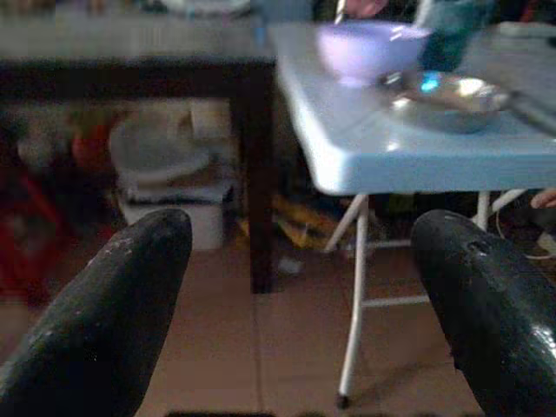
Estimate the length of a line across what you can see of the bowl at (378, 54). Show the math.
Actual span: about 12.1 cm
Edges: (320, 54), (420, 54)
Span in pixels = 420 - 320 = 100 px
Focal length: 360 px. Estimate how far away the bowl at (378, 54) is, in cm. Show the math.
Depth = focal length * actual span / span in pixels = 360 * 12.1 / 100 = 43.6 cm
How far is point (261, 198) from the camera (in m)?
0.848
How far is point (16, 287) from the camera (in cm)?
93.1
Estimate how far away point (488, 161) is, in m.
0.311
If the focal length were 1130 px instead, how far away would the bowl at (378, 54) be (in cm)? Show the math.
Depth = focal length * actual span / span in pixels = 1130 * 12.1 / 100 = 136.7 cm
